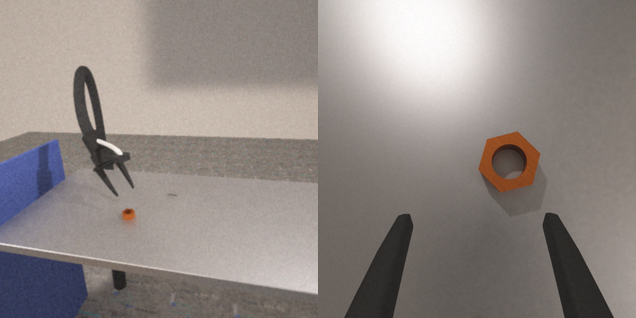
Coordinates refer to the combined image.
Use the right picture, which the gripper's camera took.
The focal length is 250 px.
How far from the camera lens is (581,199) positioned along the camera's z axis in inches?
7.22

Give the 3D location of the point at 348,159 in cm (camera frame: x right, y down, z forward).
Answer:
(-10.5, 0.1, 20.1)

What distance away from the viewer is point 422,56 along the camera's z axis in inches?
8.23

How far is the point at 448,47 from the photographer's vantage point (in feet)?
0.684

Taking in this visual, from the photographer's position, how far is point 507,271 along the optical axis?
0.180m

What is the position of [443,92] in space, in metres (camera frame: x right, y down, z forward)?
(-0.028, -0.055, 0.203)

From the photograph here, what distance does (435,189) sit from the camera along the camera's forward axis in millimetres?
193

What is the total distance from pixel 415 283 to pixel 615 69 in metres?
0.227

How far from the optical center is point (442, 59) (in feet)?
0.680

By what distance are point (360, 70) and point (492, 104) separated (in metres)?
0.117

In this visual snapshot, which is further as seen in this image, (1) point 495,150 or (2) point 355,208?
(2) point 355,208

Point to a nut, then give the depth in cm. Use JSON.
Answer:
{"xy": [517, 146], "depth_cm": 17.3}

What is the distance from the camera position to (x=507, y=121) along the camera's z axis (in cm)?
19.6

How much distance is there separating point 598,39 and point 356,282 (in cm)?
26.9

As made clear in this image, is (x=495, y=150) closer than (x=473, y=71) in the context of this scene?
Yes

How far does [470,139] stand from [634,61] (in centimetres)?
14.4

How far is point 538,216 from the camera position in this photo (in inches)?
7.25
